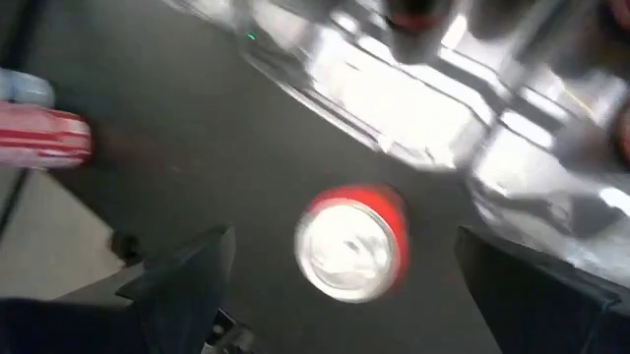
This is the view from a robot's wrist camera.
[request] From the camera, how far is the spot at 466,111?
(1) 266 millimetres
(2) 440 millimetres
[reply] (1)
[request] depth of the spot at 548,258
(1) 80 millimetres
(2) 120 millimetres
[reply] (1)
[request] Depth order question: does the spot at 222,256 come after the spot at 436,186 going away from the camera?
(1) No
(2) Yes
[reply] (1)
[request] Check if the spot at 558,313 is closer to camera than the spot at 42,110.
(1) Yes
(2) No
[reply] (1)
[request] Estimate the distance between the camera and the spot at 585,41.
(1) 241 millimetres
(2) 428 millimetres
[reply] (1)
